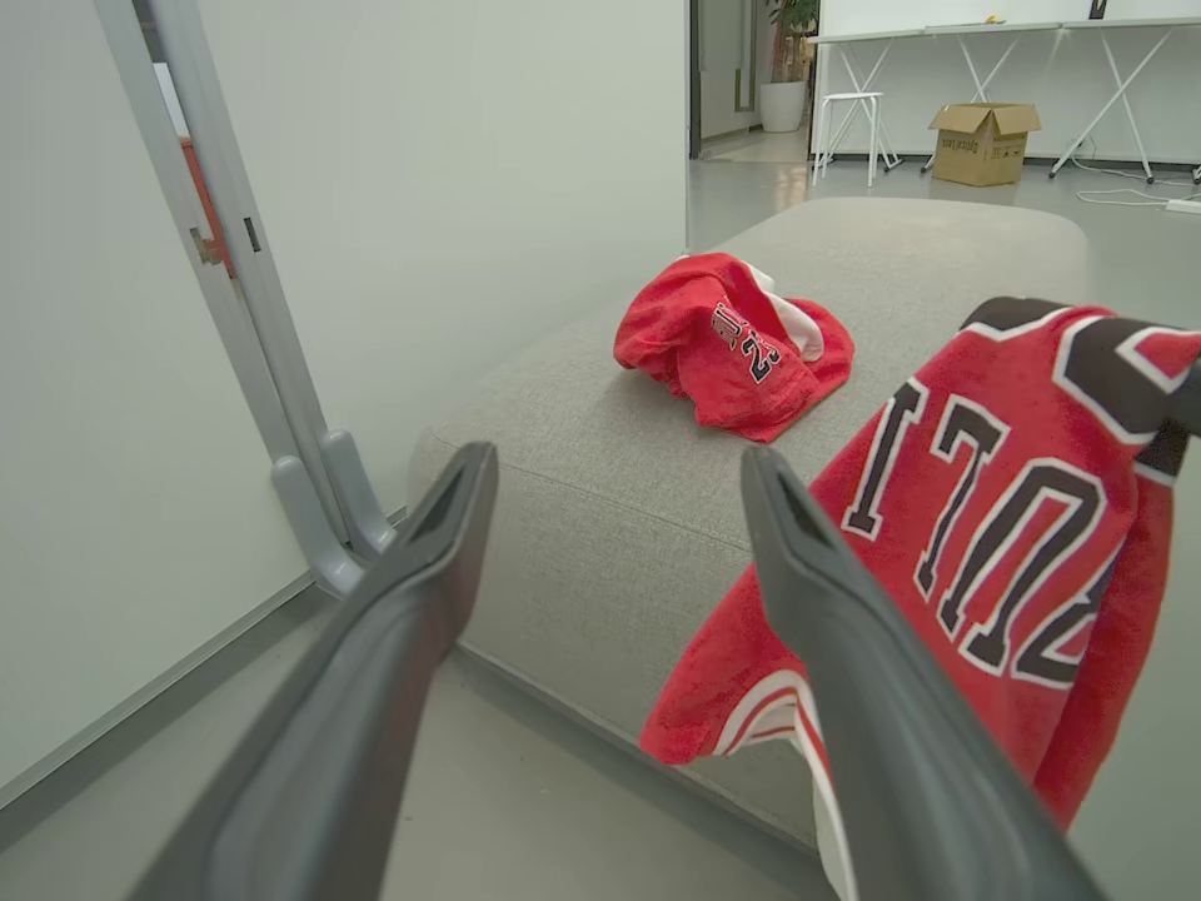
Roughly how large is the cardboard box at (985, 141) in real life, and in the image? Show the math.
True size: about 32.4 cm
Edge pixels: (985, 104), (985, 185)
Size in pixels = 185 - 104 = 81 px
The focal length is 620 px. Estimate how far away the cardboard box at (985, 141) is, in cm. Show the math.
Depth = focal length * true size / size in pixels = 620 * 32.4 / 81 = 248.0 cm
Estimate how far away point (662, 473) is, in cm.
44.4
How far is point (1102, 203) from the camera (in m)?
2.244
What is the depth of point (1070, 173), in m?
2.710
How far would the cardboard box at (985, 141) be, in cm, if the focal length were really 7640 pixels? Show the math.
Depth = focal length * true size / size in pixels = 7640 * 32.4 / 81 = 3056.0 cm
